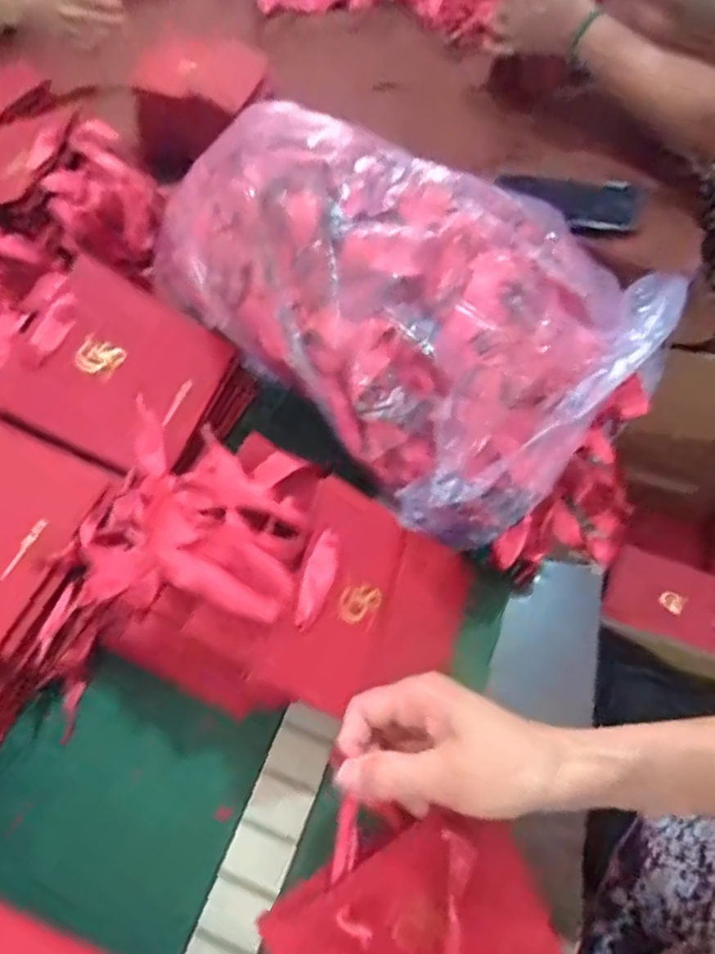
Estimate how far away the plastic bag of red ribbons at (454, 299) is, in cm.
50.7
